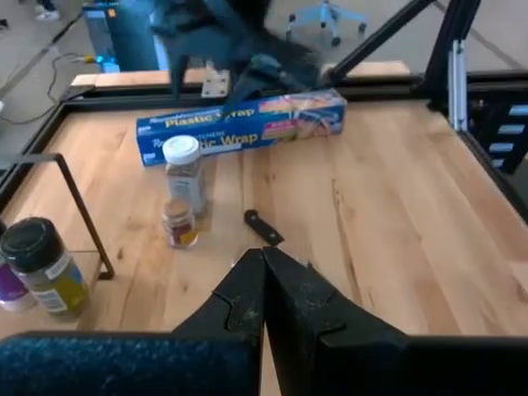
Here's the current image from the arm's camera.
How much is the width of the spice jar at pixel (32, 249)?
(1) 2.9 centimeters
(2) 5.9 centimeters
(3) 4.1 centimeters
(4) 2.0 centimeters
(3)
